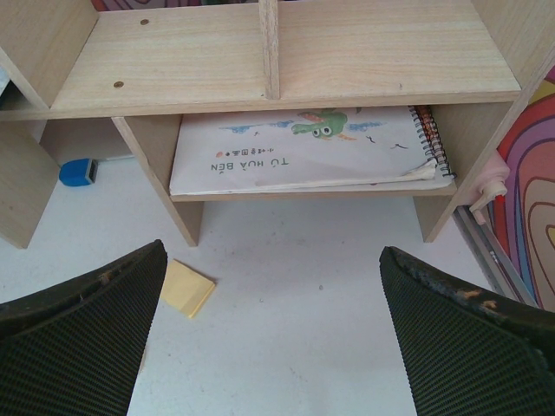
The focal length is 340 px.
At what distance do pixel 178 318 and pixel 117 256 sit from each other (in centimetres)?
13.4

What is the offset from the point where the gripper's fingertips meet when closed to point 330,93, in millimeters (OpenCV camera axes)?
(43, -109, 114)

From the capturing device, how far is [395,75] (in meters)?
0.271

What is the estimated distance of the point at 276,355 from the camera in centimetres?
39.9

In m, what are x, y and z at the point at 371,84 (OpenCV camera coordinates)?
(0.074, -0.099, 0.267)

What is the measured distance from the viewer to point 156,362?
1.318 feet

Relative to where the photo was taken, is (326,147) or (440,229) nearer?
(326,147)

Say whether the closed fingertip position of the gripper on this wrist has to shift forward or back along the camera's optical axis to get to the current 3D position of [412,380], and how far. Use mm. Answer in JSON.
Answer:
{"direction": "back", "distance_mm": 33}

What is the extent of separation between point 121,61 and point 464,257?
45.6 centimetres

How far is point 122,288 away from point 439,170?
341 mm

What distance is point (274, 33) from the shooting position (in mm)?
218

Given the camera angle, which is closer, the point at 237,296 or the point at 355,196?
the point at 355,196

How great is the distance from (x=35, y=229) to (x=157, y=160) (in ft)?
0.988

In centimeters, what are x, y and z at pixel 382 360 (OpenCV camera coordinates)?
(12.1, 17.1, 39.0)

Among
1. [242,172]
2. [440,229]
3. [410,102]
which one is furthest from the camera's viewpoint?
[440,229]

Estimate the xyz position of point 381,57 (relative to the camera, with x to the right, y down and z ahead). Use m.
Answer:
(0.087, -0.128, 0.284)

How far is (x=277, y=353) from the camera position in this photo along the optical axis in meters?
0.400

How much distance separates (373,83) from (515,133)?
0.283 m

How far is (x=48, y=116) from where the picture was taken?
0.919 ft

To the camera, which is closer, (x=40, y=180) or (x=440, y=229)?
(x=440, y=229)

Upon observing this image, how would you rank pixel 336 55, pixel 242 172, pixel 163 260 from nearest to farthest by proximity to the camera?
1. pixel 163 260
2. pixel 336 55
3. pixel 242 172

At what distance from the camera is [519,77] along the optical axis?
25.7 cm

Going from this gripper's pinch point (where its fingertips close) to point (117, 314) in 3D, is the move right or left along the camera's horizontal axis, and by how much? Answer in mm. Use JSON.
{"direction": "left", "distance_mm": 47}

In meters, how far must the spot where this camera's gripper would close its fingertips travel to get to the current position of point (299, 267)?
0.313

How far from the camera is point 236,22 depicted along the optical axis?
325mm

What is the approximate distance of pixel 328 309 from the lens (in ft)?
1.390

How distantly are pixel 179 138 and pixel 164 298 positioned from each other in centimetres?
20.3
